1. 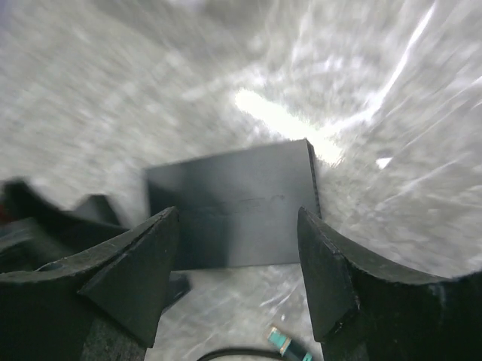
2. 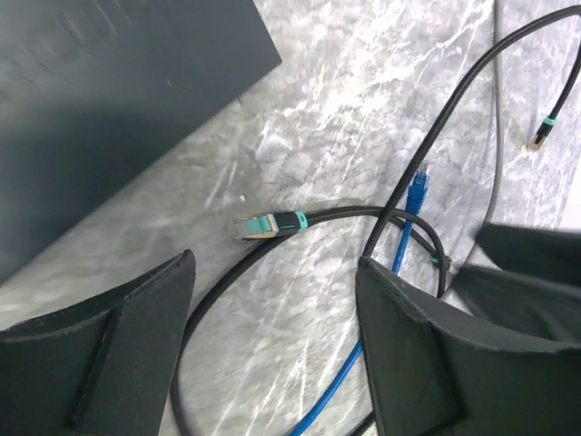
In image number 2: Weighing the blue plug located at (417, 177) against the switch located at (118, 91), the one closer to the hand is the switch.
